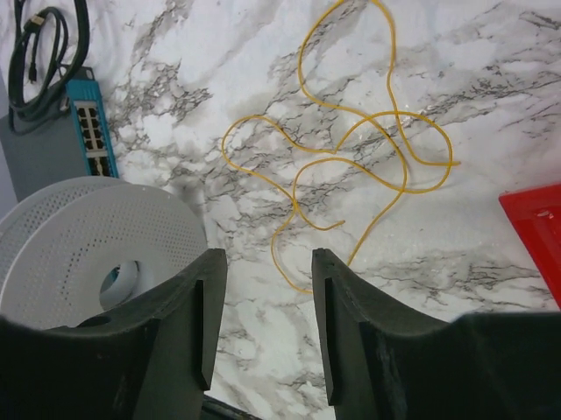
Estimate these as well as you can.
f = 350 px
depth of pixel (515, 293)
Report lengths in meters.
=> 0.225 meters
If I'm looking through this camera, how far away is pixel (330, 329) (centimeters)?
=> 10.5 centimeters
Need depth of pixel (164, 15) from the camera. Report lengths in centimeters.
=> 36.0 centimeters
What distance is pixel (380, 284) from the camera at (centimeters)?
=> 28.1 centimeters
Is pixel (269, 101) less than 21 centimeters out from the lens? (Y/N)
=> N
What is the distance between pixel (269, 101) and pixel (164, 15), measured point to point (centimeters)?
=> 16.7 centimeters
